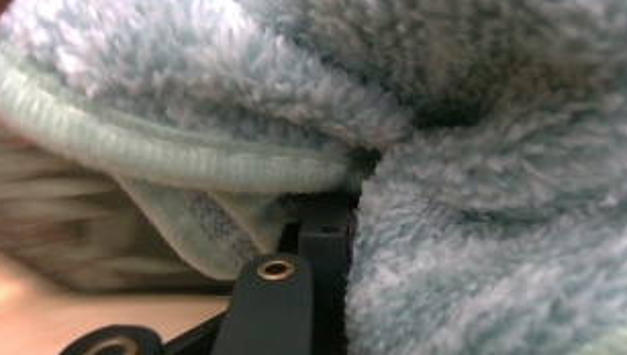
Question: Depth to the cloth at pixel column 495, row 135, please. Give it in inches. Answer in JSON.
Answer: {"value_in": 2.5}

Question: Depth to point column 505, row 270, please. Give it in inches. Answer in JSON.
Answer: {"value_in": 2.3}

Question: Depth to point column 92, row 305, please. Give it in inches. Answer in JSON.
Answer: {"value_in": 6.1}

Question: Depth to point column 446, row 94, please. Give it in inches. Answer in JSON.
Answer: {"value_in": 2.7}

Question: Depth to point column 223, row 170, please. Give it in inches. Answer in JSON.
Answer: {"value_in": 3.3}

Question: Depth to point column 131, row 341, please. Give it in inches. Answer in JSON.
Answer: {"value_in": 2.6}

